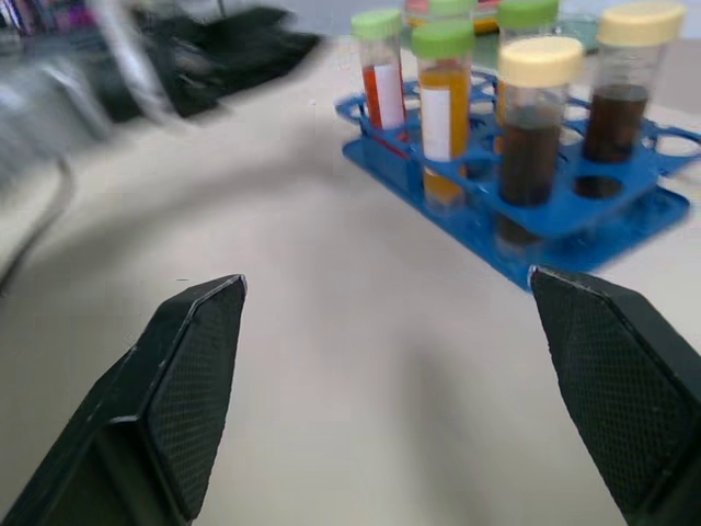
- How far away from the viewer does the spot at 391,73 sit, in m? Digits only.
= 0.298
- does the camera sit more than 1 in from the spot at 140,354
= Yes
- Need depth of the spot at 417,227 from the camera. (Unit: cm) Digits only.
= 28.8
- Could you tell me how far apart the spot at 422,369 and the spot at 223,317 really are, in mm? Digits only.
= 131
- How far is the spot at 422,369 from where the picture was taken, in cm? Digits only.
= 19.6
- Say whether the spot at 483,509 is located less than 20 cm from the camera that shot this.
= Yes
